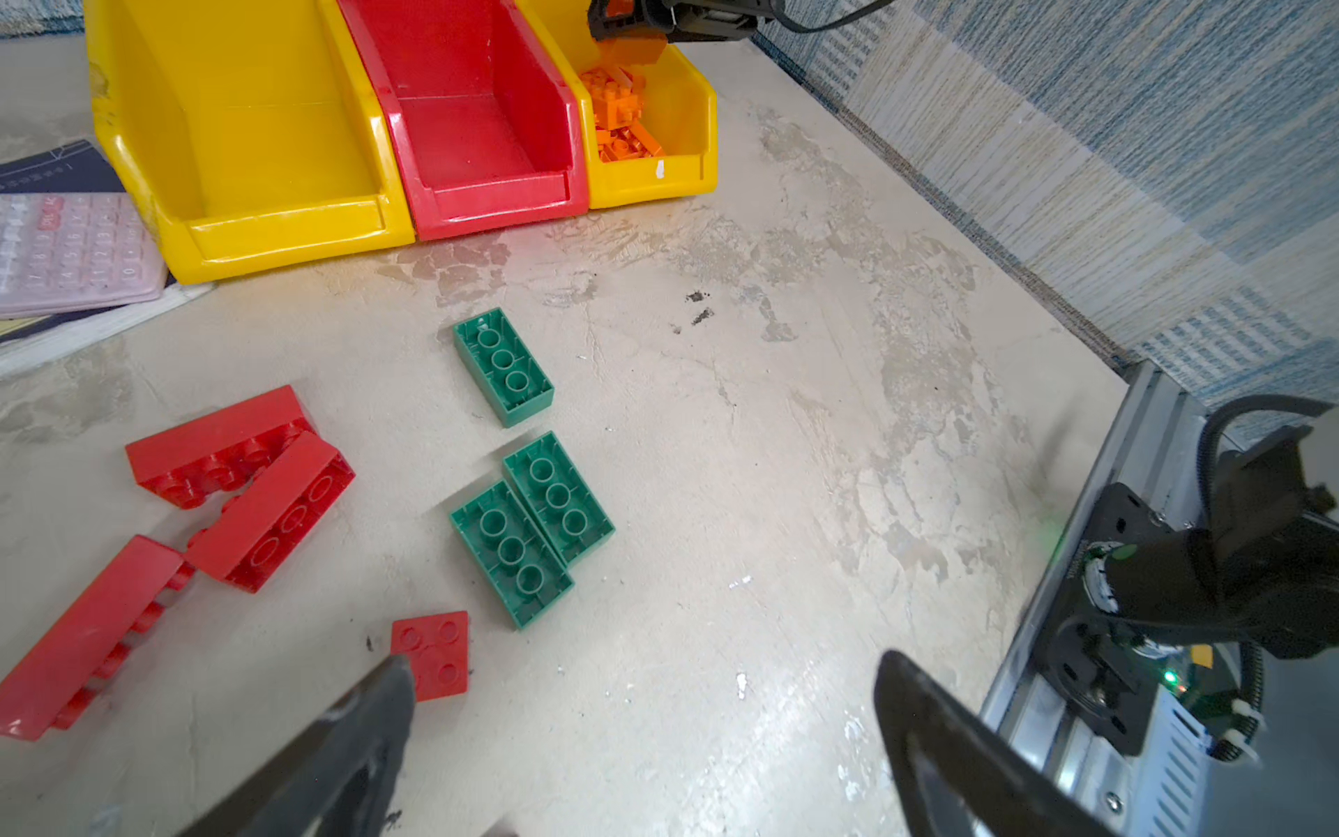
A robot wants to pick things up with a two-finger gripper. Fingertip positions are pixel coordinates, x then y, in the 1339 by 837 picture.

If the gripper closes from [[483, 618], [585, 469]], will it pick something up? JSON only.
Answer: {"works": true}

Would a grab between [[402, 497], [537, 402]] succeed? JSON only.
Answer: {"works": false, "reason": "misses"}

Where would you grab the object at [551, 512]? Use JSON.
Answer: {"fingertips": [[460, 589], [598, 484]]}

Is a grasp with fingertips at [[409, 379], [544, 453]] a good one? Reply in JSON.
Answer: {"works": false, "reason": "slips"}

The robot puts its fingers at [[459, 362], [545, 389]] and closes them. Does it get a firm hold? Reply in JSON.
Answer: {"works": false, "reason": "too_narrow"}

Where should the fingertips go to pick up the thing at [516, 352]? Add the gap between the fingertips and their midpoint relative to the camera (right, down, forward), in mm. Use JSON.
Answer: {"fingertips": [[462, 396], [540, 357]], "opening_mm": 54, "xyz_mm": [-87, -16, 292]}

